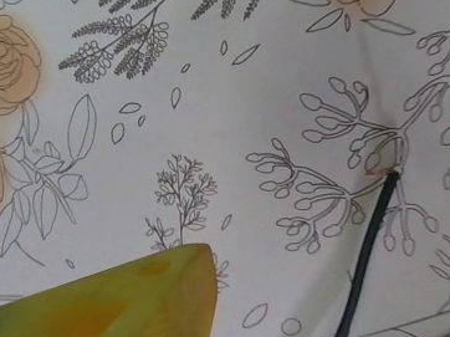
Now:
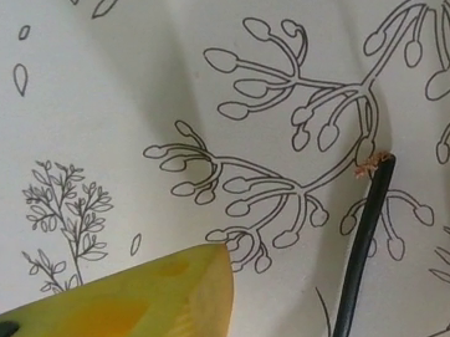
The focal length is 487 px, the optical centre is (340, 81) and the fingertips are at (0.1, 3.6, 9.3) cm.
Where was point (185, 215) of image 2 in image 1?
[266, 205]
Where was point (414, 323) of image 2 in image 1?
[413, 307]
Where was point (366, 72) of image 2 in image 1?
[403, 121]
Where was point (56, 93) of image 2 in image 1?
[196, 110]
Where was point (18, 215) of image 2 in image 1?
[149, 190]
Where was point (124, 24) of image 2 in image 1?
[252, 71]
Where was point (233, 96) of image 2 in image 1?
[313, 126]
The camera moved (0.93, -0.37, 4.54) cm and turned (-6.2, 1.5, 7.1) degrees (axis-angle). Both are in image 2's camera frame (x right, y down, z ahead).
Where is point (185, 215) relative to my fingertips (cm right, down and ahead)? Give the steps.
In image 1: (266, 205)
Lens distortion: small
Without the rotation = (266, 205) rotated by (6.2, -1.5, -7.1) degrees = (267, 159)
Parallax in x = 267 - 185 = 82 px
Pixels from centre = 267 - 340 = -73 px
Depth = (focal length × move right - pixels from centre × move ahead) / parallax = (487 × 0.93 - (-73) × 4.54) / 82 = (452.91 - (-331.42)) / 82 = 784.33 / 82 = 9.6 cm
Right of the camera = (x - centre x) × depth / focal length = (185 - 340) × 9.6 / 487 = -3.1 cm
Down from the camera = (y - centre y) × depth / focal length = (215 - 81) × 9.6 / 487 = 2.6 cm
From the fingertips = (right, down, depth) - fingertips = (-3.1, 2.6, 9.6) - (0.1, 3.6, 9.3) = (-3.2, -1.0, 0.3) cm
Between the fingers? maybe
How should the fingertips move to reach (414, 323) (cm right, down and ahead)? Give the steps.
In image 1: (413, 307)
Lens distortion: small
Without the rotation = (413, 307) rotated by (6.2, -1.5, -7.1) degrees = (420, 236)
Parallax in y = 236 - 323 = -87 px
Pixels from centre = 236 - 81 = 155 px
Depth = (focal length × move down - pixels from centre × move ahead) / parallax = (487 × (-0.37) - 155 × 4.54) / (-87) = (-180.19 - 703.7) / (-87) = -883.89 / (-87) = 10.2 cm
Right of the camera = (x - centre x) × depth / focal length = (414 - 340) × 10.2 / 487 = 1.5 cm
Down from the camera = (y - centre y) × depth / focal length = (323 - 81) × 10.2 / 487 = 5.1 cm
From the fingertips = (right, down, depth) - fingertips = (1.5, 5.1, 10.2) - (0.1, 3.6, 9.3) = (1.4, 1.5, 0.9) cm
Between the fingers? no
